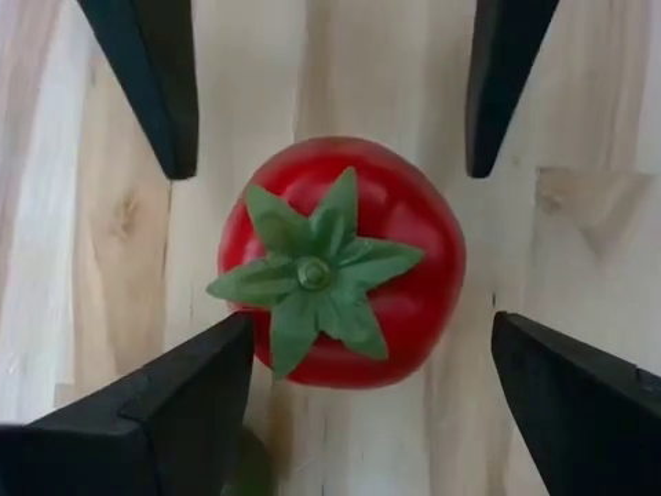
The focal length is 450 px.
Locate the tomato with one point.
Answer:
(336, 262)

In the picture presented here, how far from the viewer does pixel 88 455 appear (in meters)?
0.05

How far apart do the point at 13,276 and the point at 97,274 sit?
0.04 metres

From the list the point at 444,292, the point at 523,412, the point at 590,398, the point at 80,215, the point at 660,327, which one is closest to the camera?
the point at 590,398

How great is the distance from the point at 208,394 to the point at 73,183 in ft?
0.45

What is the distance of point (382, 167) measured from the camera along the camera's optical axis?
4.35 inches

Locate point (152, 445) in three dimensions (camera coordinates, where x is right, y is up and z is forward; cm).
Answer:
(-2.4, -2.7, 6.0)

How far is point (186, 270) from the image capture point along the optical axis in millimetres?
172

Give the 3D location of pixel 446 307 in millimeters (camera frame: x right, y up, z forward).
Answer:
(29, -15, 113)

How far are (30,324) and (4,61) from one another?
107 millimetres

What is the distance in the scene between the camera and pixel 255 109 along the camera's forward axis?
17.0 cm

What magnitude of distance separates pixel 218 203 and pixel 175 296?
40 millimetres

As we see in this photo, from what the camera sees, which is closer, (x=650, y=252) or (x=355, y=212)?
(x=355, y=212)

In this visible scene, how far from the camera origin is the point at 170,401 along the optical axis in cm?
6.5

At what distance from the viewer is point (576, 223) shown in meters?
0.16

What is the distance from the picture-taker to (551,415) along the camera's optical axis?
0.08 meters

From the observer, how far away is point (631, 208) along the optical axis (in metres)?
0.15

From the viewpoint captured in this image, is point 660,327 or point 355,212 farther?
point 660,327
